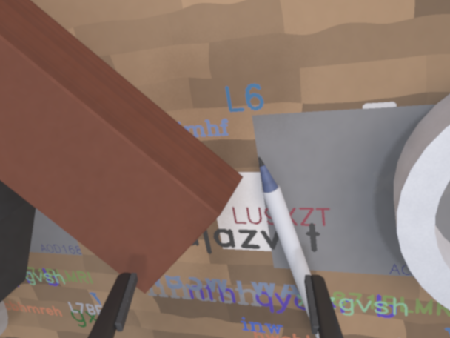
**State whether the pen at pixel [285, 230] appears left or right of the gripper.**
right

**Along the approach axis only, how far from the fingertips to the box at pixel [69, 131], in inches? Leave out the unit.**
1.2

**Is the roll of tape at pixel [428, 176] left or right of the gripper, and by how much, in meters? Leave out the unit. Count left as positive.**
-0.071

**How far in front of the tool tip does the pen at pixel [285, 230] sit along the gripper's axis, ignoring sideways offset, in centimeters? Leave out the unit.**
2.9

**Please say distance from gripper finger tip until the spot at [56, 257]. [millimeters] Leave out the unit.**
139

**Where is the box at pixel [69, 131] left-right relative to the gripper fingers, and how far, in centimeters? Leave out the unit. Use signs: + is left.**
6.0

